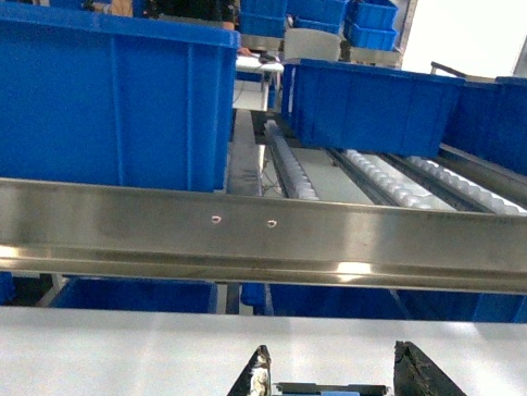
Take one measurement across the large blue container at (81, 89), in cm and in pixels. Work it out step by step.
Real size ≈ 15.0 cm
Edges: (72, 181), (89, 13)
Apparent size = √((89 − 72)² + (181 − 13)²) = 169 px
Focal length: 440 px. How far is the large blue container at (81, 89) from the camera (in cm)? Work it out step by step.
Distance = focal length × real size ÷ apparent size = 440 × 15.0 ÷ 169 = 39.1 cm
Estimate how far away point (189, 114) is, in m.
0.40
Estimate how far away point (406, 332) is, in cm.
57.9
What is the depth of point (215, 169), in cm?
44.9
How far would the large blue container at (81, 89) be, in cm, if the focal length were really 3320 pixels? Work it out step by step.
Distance = focal length × real size ÷ apparent size = 3320 × 15.0 ÷ 169 = 294.7 cm
